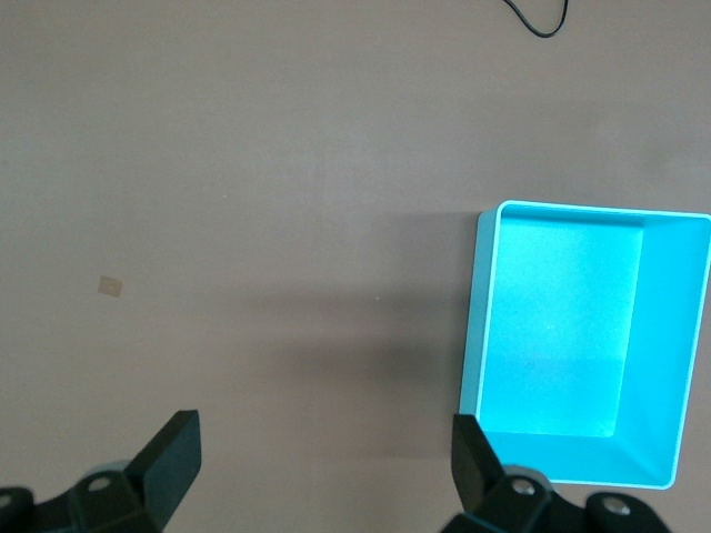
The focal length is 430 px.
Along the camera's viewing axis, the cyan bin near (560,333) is 573 mm out.
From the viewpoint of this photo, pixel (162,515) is 121 mm away.
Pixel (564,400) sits 583 mm from the camera.
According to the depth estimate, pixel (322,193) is 551 mm from the camera.
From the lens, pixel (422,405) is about 582 mm away.
